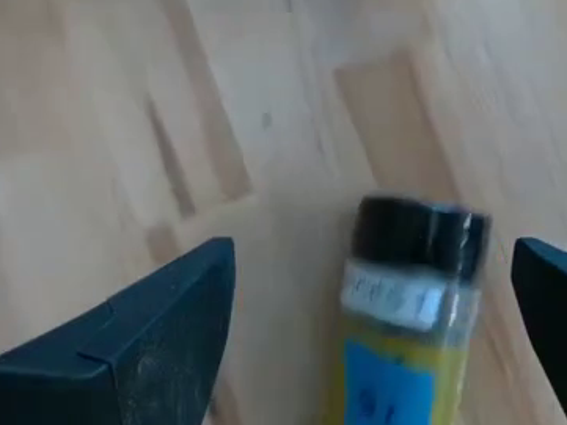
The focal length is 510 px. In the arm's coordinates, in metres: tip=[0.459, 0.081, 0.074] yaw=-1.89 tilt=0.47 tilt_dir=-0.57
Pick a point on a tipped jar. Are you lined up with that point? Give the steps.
Tipped jar: at (406, 314)
Where the gripper would land: (329, 240)
Gap right in the picture ≈ 0.017 m
Gap up in the picture ≈ -0.020 m
Picture right, in the arm's axes = (cos(yaw), sin(yaw)) = (cos(-1.89), sin(-1.89)) = (-0.314, -0.949)
Picture up, in the arm's axes = (-sin(yaw), cos(yaw)) = (0.949, -0.314)
Move = gap right × picture right + gap up × picture up = 0.017 × (-0.314, -0.949) + (-0.020) × (0.949, -0.314) = (-0.024, -0.010) m
New position = tip + move = (0.459, 0.081) + (-0.024, -0.010) = (0.435, 0.071) m
Length of the move = √((-0.024)² + (-0.010)²) = 0.026 m
Lined up (within 0.02 m)? 0.026 ≥ 0.02, so no
